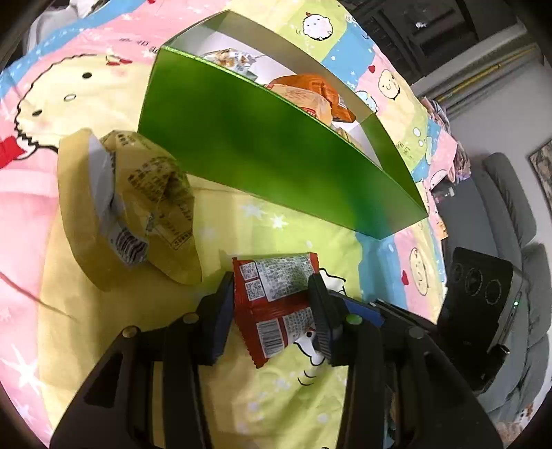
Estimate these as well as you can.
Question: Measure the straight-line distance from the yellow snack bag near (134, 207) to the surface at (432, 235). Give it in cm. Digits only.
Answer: 72

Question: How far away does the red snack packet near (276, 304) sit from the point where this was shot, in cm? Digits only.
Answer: 12

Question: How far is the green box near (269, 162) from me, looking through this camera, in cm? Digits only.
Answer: 12

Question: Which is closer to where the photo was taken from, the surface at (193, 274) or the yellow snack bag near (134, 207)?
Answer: yellow snack bag near (134, 207)

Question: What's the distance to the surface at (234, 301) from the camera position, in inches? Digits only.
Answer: 4

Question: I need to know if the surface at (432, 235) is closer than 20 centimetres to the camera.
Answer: no

